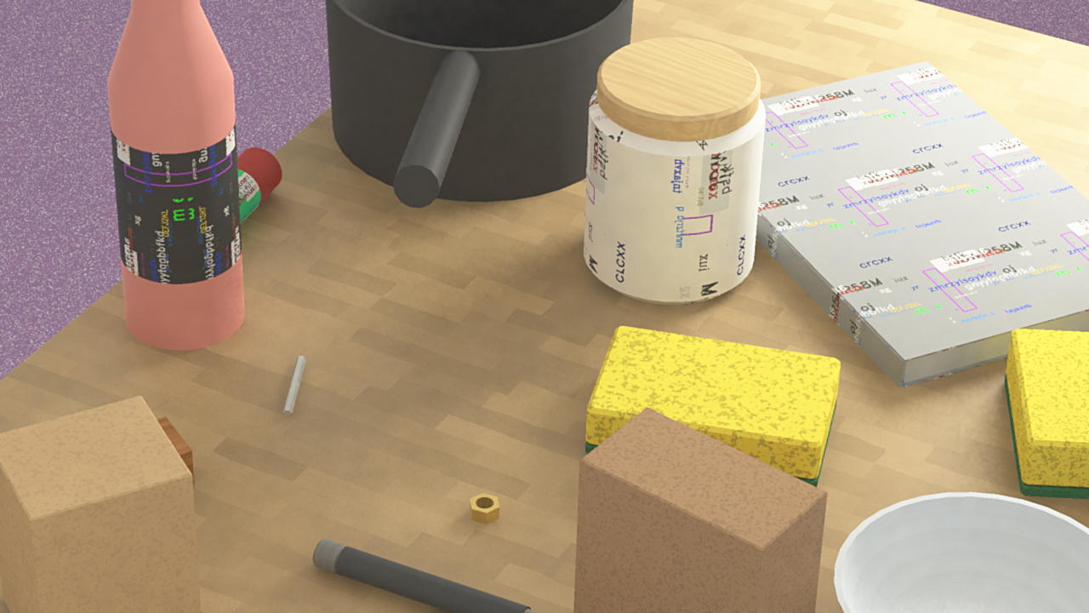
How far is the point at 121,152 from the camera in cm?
131.2

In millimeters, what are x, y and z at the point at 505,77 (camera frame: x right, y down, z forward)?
(-20, -120, 1439)

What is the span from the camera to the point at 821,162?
1.49 m

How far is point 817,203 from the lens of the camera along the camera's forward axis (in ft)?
4.79

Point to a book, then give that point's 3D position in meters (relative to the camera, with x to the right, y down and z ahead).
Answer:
(920, 221), at (0.198, -0.045, 1.447)

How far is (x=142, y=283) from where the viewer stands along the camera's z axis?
4.424 ft

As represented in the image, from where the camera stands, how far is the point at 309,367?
4.451 ft

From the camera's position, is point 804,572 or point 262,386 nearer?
point 804,572

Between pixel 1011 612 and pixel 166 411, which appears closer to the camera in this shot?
pixel 1011 612

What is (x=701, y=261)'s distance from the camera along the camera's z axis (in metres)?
1.39

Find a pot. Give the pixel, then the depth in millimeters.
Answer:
[497,88], 1442 millimeters

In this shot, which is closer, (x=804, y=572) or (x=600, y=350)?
(x=804, y=572)

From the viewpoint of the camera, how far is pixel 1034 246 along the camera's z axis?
143.0 cm

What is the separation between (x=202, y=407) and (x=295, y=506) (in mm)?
90

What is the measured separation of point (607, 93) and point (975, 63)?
34.5 centimetres

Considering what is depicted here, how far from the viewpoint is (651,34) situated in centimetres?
164.1

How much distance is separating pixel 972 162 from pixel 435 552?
0.42 m

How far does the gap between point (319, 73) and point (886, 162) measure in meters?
1.80

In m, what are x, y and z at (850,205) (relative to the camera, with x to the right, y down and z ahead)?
(0.163, -0.054, 1.458)
